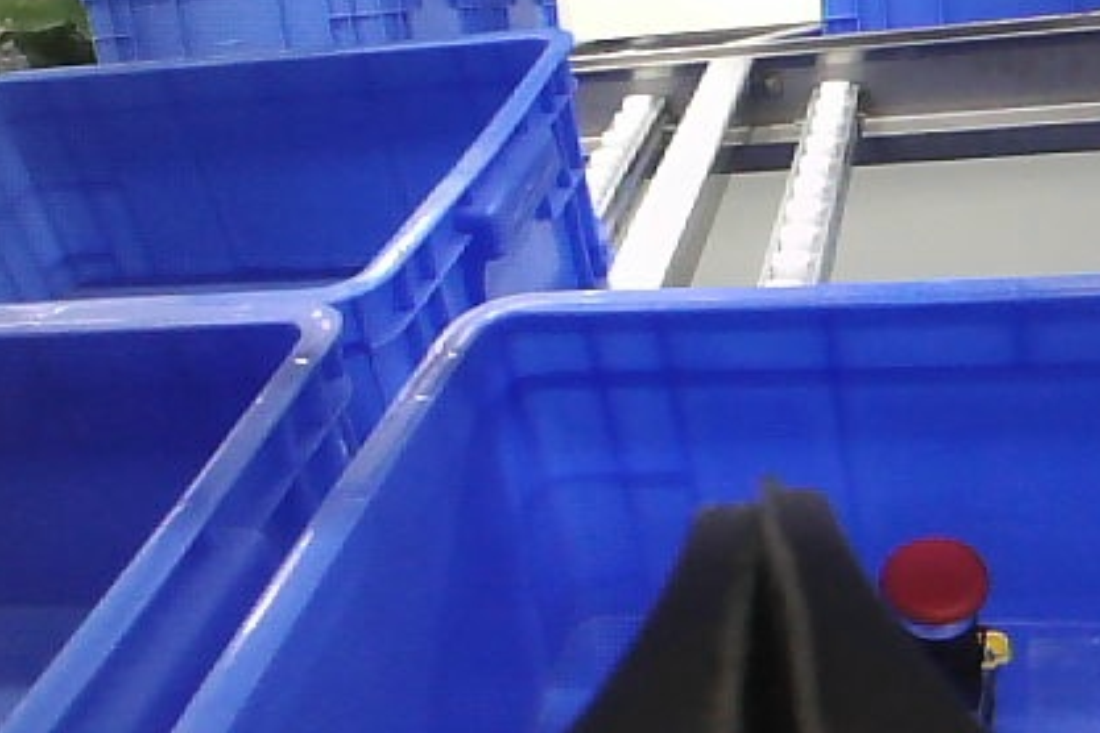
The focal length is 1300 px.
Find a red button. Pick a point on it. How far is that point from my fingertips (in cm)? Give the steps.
Where the fingertips would meet: pixel (769, 597), depth ~ 11.7 cm
Red button: pixel (935, 581), depth ~ 46.4 cm
Ahead = object depth - fingertip depth = 46.4 - 11.7 = 34.7 cm
Right of the fingertips ~ 6.8 cm
Down from the fingertips ~ 8.9 cm
Total distance = sqrt(ahead**2 + right**2 + down**2) = sqrt(34.7**2 + 6.8**2 + 8.9**2) = 36.5 cm
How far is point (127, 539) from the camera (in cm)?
59.3
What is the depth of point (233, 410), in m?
0.545
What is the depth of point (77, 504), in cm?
58.7
